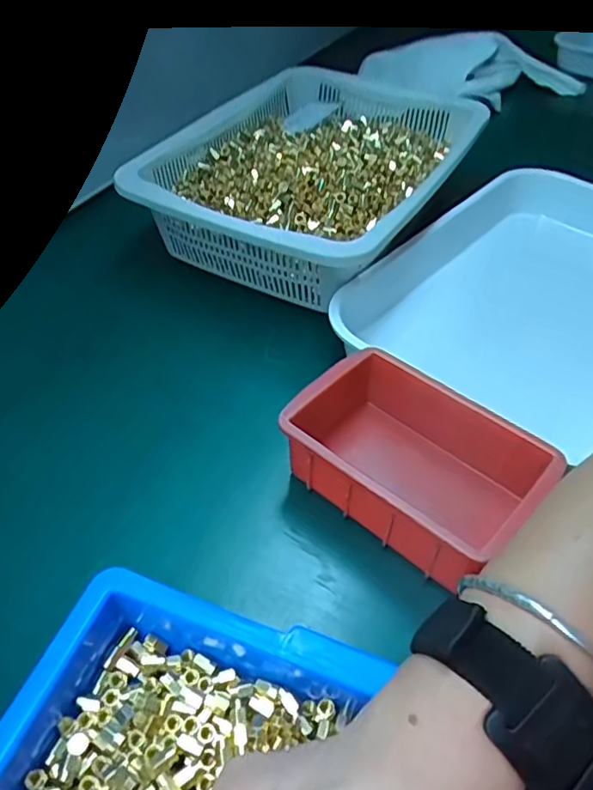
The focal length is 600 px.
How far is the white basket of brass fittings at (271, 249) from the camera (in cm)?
57.1
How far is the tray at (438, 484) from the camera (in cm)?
37.0
